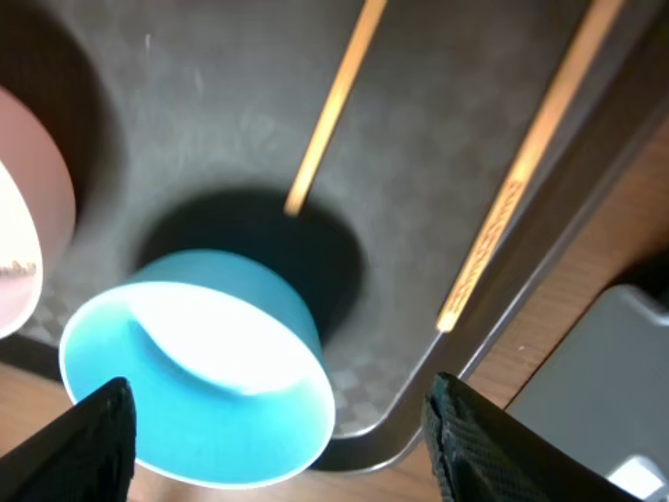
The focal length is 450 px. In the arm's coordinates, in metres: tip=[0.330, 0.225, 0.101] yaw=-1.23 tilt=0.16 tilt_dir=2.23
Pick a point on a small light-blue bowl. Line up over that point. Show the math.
Small light-blue bowl: pixel (204, 332)
Spot straight below the gripper: (314, 212)
Gap right in the picture ≈ -0.053 m
Gap up in the picture ≈ -0.068 m
Picture right, in the arm's axes = (cos(yaw), sin(yaw)) = (cos(-1.23), sin(-1.23)) = (0.334, -0.942)
Picture up, in the arm's axes = (-sin(yaw), cos(yaw)) = (0.942, 0.334)
Move = gap right × picture right + gap up × picture up = -0.053 × (0.334, -0.942) + (-0.068) × (0.942, 0.334) = (-0.082, 0.027) m
Goal = tip + move = (0.330, 0.225) + (-0.082, 0.027) = (0.248, 0.252) m
Distance to move = √((-0.082)² + 0.027²) = 0.086 m
Already lined up (within 0.02 m)? 0.086 ≥ 0.02, so no
